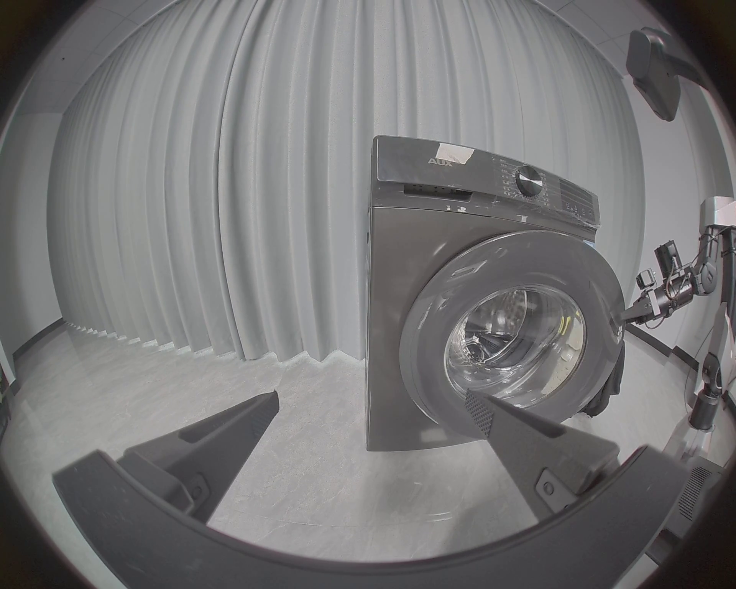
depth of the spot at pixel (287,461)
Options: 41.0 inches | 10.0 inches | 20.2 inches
20.2 inches

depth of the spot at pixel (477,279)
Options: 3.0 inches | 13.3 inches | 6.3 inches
13.3 inches

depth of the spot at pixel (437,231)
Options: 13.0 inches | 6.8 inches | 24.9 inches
13.0 inches

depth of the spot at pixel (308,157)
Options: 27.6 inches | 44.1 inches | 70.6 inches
27.6 inches

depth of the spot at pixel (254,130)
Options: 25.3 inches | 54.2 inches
25.3 inches

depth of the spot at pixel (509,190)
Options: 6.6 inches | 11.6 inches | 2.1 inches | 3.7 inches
11.6 inches

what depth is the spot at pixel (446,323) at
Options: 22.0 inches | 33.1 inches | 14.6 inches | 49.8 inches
14.6 inches

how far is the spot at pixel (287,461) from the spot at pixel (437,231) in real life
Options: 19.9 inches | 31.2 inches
31.2 inches

